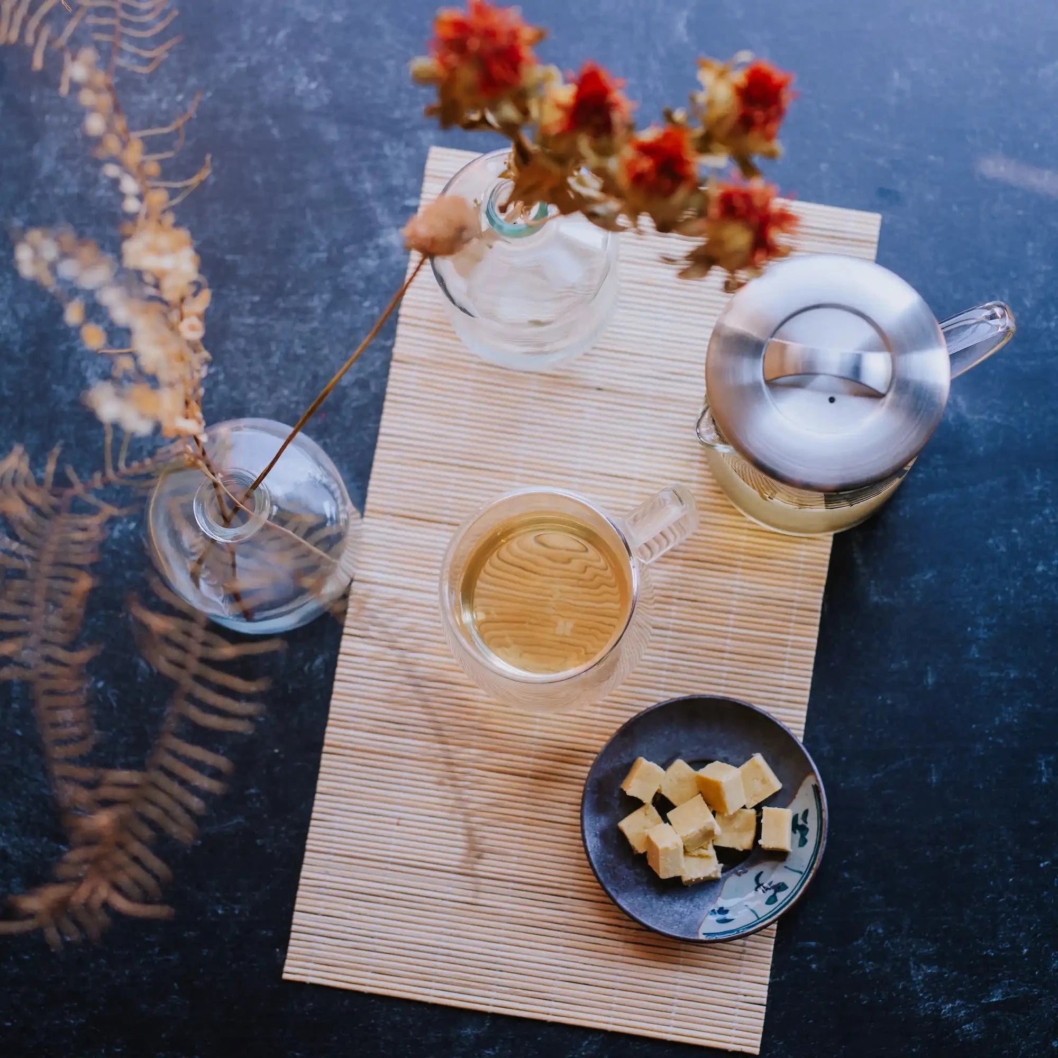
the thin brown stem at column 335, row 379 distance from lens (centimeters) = 66.0
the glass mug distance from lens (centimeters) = 81.3
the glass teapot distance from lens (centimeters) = 74.9
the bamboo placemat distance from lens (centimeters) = 84.8
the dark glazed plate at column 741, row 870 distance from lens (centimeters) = 83.8
